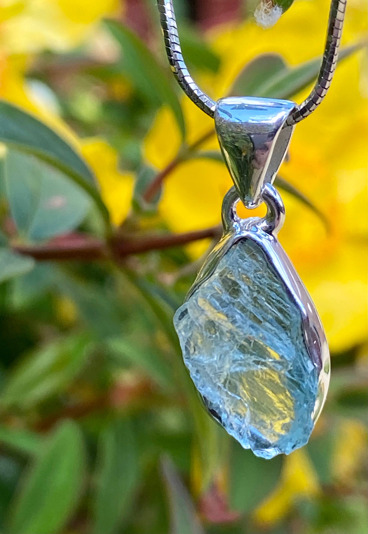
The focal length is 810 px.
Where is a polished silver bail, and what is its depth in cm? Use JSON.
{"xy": [252, 141], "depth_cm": 6.0}
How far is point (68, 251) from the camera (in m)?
0.080
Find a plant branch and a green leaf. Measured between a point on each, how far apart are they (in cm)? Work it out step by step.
Plant branch: pixel (116, 247), depth ≈ 7.9 cm
Green leaf: pixel (277, 183), depth ≈ 7.4 cm
Difference across the image ≈ 1.6 cm
Depth difference = 7.9 − 7.4 = 0.5 cm
Distance = √(difference across the image² + depth difference²) = √(1.6² + 0.5²) = 1.7 cm
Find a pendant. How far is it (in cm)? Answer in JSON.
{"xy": [254, 300], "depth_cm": 6.4}
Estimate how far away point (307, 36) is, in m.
0.100
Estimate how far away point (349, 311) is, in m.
0.092
